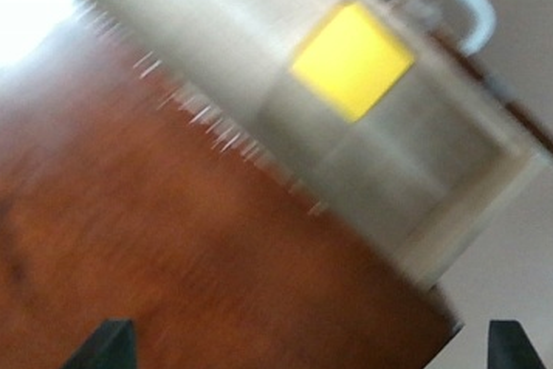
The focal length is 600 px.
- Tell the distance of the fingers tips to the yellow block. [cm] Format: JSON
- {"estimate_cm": 19.2}
